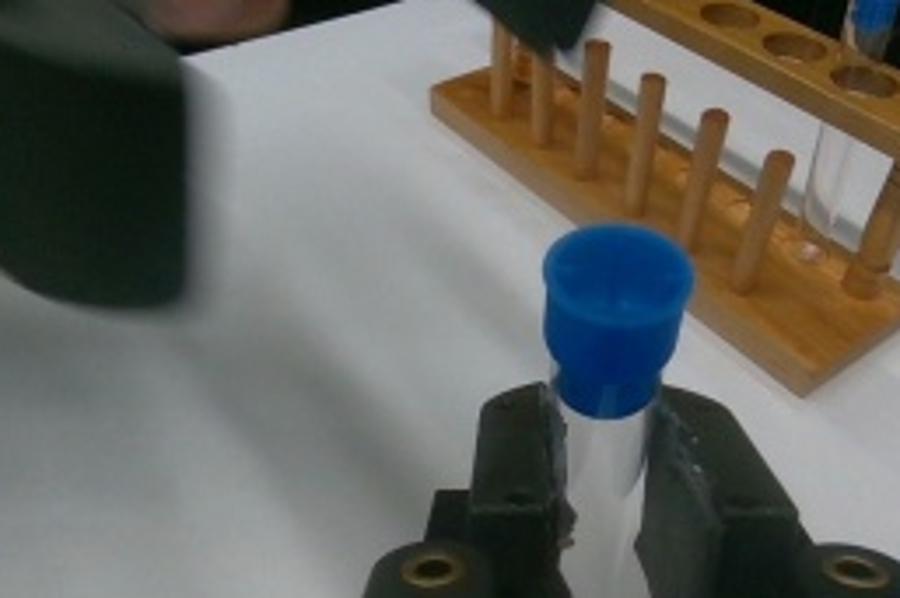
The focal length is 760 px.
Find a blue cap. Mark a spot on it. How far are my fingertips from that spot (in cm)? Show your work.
Where the fingertips would meet: pixel (584, 456), depth: about 11.2 cm
Blue cap: pixel (621, 278), depth: about 6.9 cm
Ahead = object depth - fingertip depth = 6.9 - 11.2 = -4.3 cm
Right of the fingertips: about 0.0 cm
Down from the fingertips: about -1.9 cm
Distance = sqrt(ahead^2 + right^2 + down^2) = sqrt((-4.3)^2 + 0.0^2 + (-1.9)^2) = 4.7 cm
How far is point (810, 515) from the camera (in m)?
0.24
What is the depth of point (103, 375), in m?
0.27
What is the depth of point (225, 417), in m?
0.26
